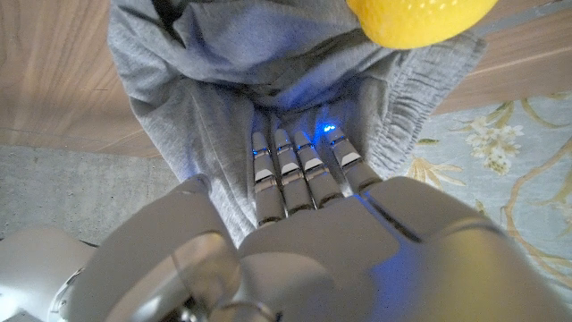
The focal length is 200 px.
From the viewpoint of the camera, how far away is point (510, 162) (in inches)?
13.98

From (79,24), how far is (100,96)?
0.163m

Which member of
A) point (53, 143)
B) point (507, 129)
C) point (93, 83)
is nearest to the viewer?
point (93, 83)

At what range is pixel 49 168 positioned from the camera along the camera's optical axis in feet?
2.120

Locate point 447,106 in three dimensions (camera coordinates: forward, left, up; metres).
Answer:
(0.379, -0.316, 0.103)

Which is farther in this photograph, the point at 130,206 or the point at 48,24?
the point at 130,206

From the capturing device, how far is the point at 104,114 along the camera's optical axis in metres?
0.365

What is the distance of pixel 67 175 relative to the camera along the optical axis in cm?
67.9

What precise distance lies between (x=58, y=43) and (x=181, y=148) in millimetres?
184

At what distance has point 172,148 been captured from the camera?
0.451 feet

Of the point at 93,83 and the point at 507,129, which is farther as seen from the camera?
the point at 507,129

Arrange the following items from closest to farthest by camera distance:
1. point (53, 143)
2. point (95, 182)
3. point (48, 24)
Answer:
point (48, 24) < point (53, 143) < point (95, 182)

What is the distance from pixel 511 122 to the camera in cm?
35.9

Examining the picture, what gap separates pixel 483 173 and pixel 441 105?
0.142 m

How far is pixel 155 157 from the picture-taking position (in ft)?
2.810

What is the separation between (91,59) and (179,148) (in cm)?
18.4

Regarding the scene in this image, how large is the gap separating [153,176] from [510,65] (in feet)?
3.530

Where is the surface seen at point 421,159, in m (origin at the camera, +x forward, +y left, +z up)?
(0.432, -0.304, 0.012)

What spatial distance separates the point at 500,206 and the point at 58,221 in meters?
1.173

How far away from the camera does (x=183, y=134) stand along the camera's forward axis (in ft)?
0.447

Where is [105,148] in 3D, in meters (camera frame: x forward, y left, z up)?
(0.653, 0.580, 0.051)

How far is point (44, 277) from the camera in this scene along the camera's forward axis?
0.213 meters

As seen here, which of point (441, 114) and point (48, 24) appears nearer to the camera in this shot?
point (48, 24)
